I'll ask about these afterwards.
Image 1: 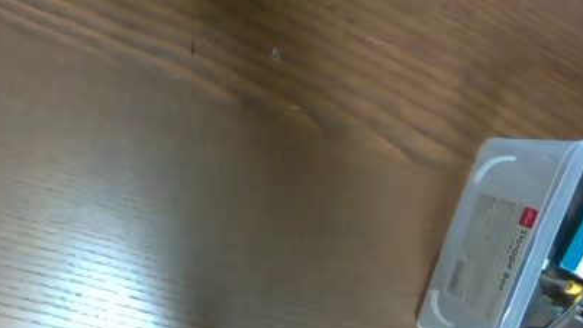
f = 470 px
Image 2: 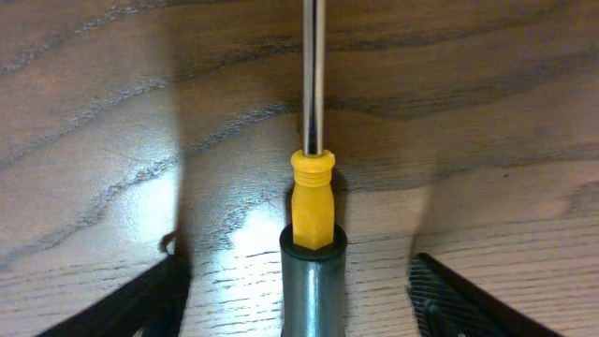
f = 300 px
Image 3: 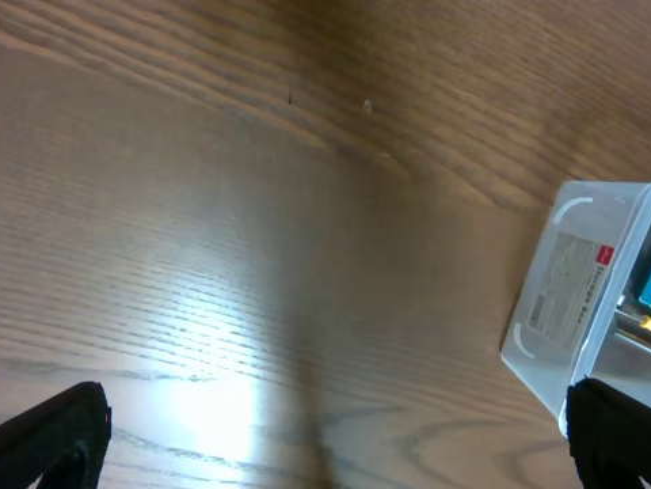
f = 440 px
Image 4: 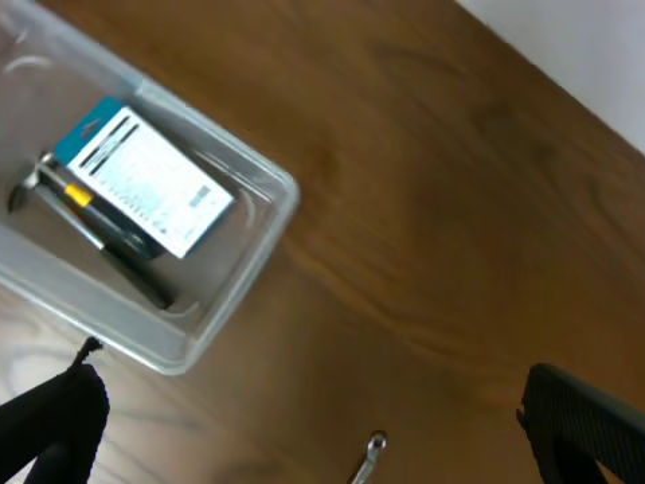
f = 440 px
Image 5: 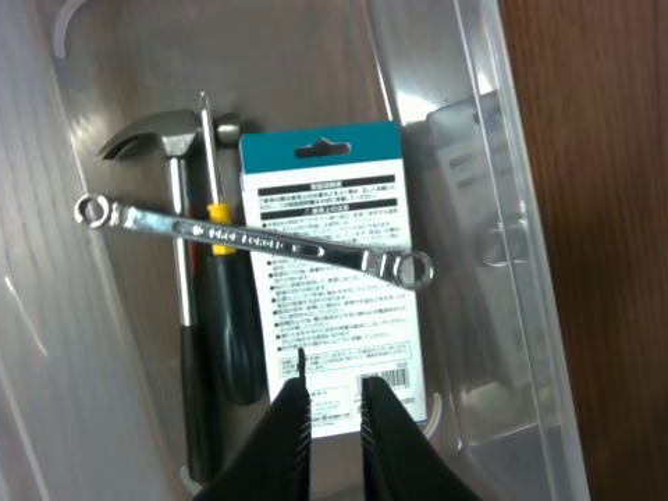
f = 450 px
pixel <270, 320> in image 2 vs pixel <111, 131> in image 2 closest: Pixel <111, 131> in image 2
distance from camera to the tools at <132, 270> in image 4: 41 cm
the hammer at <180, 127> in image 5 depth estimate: 21 cm
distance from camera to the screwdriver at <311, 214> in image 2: 7 cm
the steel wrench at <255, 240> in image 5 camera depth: 21 cm
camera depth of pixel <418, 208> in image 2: 9 cm
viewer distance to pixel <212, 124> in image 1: 31 cm
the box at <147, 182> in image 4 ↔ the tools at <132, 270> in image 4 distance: 8 cm
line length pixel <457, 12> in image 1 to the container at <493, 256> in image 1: 17 cm
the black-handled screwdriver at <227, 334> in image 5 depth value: 22 cm
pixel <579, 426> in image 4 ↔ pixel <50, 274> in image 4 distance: 44 cm
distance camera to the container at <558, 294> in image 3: 31 cm
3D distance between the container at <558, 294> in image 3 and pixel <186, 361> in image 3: 28 cm
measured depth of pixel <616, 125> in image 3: 34 cm
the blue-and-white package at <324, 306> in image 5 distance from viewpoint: 22 cm
